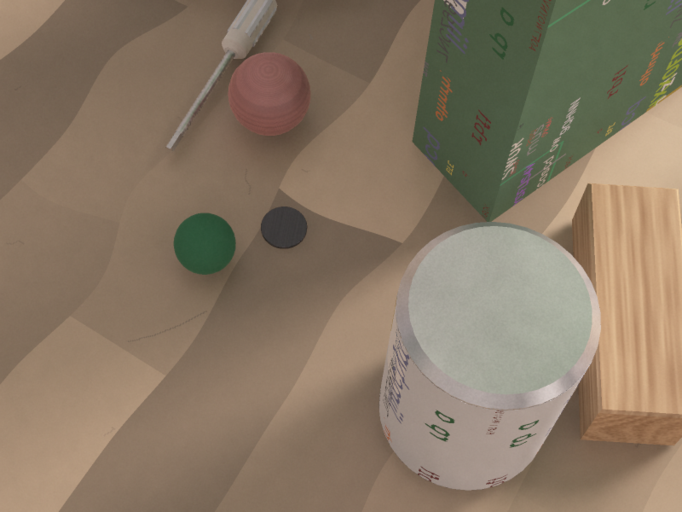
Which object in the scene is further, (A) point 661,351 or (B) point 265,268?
(B) point 265,268

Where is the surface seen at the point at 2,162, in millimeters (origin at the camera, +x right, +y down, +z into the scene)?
(-164, -45, 568)

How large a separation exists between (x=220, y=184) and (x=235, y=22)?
0.089m

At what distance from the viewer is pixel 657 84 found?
1.866 feet

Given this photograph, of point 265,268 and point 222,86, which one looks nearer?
point 265,268

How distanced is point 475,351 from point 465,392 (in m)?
0.015

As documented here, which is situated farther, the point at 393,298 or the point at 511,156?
the point at 393,298

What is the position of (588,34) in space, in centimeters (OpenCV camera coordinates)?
(9.7, -8.6, 45.9)

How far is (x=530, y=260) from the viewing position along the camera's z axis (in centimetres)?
42.9

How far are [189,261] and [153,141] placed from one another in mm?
81

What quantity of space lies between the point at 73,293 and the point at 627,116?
280 millimetres

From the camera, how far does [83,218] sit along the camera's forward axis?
1.822ft

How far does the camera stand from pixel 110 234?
552mm

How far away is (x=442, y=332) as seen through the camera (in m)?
0.415

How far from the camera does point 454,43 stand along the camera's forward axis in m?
0.490

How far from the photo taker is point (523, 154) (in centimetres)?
51.7

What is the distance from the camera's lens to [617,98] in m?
0.545
